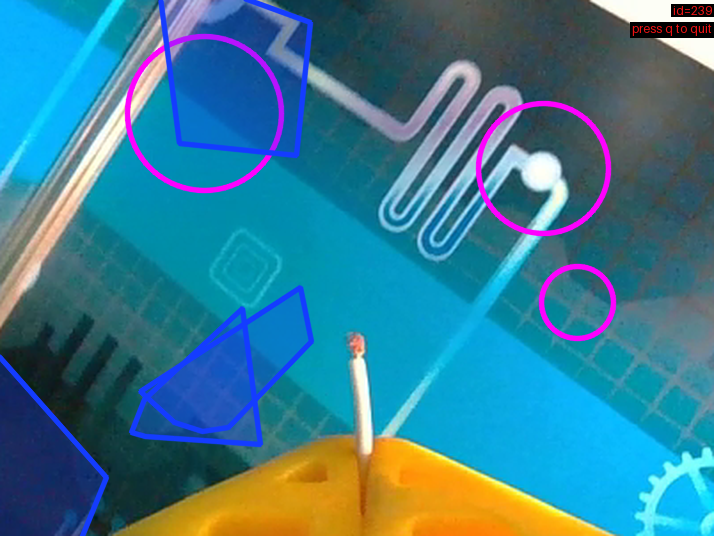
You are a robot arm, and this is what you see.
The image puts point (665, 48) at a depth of 68.2 cm.
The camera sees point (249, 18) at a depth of 81.0 cm.
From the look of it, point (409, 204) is 75.4 cm from the camera.
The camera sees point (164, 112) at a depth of 84.0 cm.
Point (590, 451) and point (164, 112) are 61.7 cm apart.
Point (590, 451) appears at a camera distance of 70.0 cm.
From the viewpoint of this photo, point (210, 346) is 81.8 cm away.
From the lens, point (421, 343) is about 74.9 cm away.
